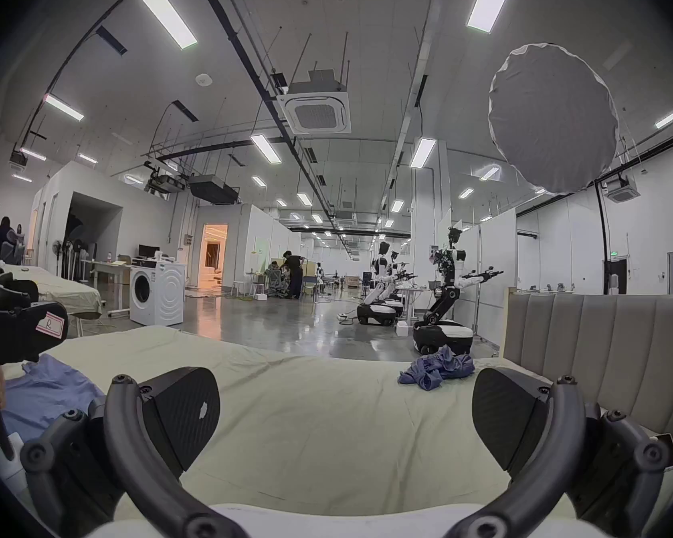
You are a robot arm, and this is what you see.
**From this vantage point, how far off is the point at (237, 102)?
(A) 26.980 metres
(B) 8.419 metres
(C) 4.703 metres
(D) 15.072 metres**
(C) 4.703 metres

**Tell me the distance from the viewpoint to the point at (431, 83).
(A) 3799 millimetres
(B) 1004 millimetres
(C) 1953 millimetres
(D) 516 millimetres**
(A) 3799 millimetres

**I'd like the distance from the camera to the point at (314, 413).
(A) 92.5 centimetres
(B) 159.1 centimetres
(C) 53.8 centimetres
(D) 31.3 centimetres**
(C) 53.8 centimetres

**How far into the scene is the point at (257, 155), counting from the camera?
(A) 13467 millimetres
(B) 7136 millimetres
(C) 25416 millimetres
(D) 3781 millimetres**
(B) 7136 millimetres

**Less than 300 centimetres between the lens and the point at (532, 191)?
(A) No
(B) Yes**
(A) No

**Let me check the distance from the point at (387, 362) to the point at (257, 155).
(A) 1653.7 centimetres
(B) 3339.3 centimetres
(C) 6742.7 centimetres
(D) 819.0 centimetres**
(D) 819.0 centimetres

